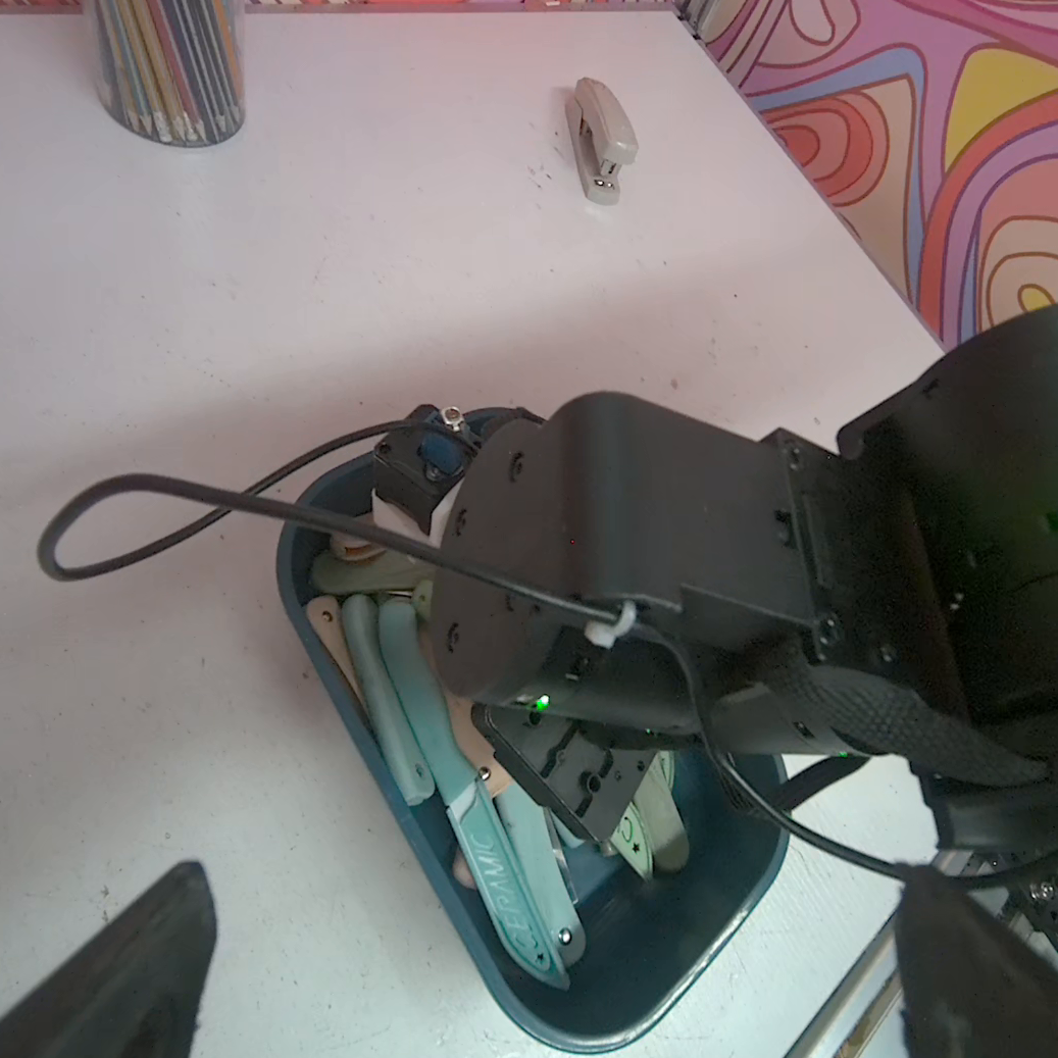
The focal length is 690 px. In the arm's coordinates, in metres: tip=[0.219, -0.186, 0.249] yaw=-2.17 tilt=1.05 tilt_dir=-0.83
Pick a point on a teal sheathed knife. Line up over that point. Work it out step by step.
Teal sheathed knife: at (524, 935)
Going straight down, the gripper lands at: (338, 931)
Offset right in the image ≈ 0.077 m
Offset up in the image ≈ -0.002 m
Image right, in the arm's axes = (cos(yaw), sin(yaw)) = (cos(-2.17), sin(-2.17)) = (-0.564, -0.826)
Image up, in the arm's axes = (-sin(yaw), cos(yaw)) = (0.826, -0.564)
Move = offset right × image right + offset up × image up = 0.077 × (-0.564, -0.826) + (-0.002) × (0.826, -0.564) = (-0.045, -0.062) m
New position = tip + move = (0.219, -0.186) + (-0.045, -0.062) = (0.174, -0.248) m
Length of the move = √((-0.045)² + (-0.062)²) = 0.077 m
Lined up before the move (within 0.02 m)? 0.077 ≥ 0.02, so no
